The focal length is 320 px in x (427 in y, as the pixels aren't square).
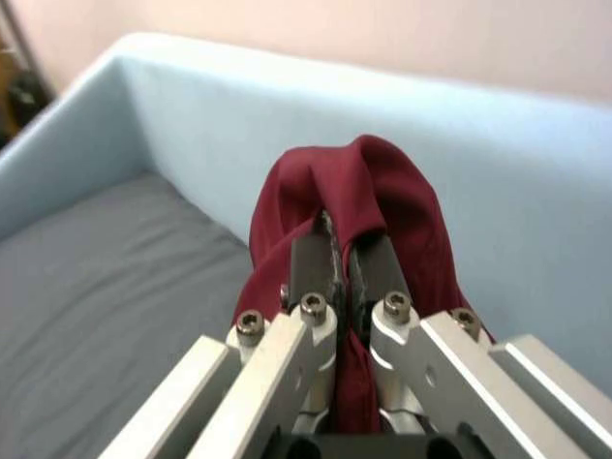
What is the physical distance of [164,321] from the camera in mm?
655

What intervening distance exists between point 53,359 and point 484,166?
0.802 m

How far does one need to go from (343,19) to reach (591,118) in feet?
1.344

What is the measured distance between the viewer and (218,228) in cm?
91.1

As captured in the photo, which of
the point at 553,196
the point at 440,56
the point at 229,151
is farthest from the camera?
the point at 229,151

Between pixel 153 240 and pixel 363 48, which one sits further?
pixel 153 240

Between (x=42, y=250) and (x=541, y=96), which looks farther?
(x=42, y=250)

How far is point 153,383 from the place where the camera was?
0.560m

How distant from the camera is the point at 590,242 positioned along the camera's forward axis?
0.341 m

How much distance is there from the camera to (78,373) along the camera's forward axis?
1.920 ft

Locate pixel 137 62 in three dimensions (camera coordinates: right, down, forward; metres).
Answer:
(-0.539, -0.399, 0.989)

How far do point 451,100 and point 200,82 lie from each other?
23.41 inches

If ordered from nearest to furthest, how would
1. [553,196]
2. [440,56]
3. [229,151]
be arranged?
[553,196] → [440,56] → [229,151]

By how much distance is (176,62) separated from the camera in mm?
850

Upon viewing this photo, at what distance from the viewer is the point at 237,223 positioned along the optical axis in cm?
84.9

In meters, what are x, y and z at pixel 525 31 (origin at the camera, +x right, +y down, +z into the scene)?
(0.300, -0.203, 0.427)

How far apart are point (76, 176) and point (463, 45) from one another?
1.165m

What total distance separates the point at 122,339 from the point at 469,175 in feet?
2.183

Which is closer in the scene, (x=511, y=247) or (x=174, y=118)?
(x=511, y=247)

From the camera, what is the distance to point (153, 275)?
0.754m

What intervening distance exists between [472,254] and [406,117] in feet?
0.564

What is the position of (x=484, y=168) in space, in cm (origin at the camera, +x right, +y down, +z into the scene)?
(22.5, -5.7, 39.5)

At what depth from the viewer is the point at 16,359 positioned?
63.4 centimetres
